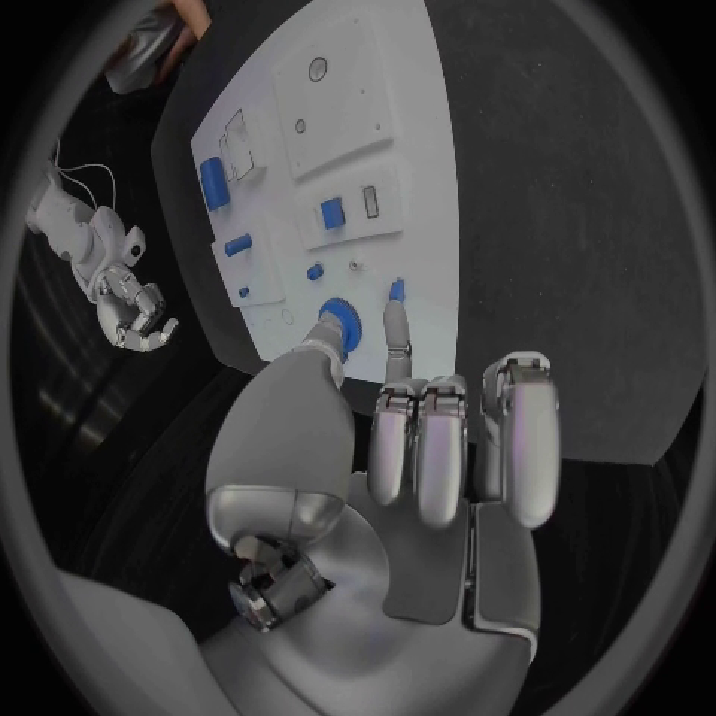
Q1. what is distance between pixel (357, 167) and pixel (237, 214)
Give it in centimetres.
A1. 20.1

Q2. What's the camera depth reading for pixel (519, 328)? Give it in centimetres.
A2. 16.8

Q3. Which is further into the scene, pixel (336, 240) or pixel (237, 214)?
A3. pixel (237, 214)

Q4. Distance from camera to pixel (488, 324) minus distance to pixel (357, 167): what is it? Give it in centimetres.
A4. 2.5

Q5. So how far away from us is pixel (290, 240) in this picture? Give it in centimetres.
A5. 23.1

